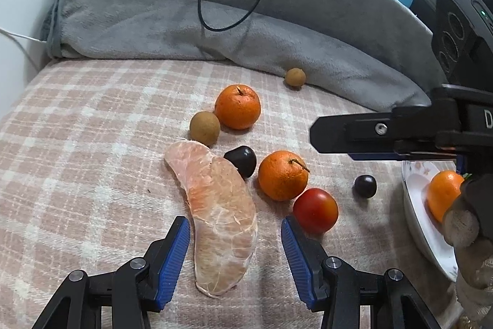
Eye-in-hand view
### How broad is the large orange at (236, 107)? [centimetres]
My estimate is 3.9 cm.

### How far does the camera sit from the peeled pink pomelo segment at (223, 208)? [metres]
0.122 m from the camera.

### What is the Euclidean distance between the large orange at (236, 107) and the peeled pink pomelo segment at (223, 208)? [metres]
Roughly 0.089 m in a straight line.

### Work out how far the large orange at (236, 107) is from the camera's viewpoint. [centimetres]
Roughly 17.5 cm from the viewpoint.

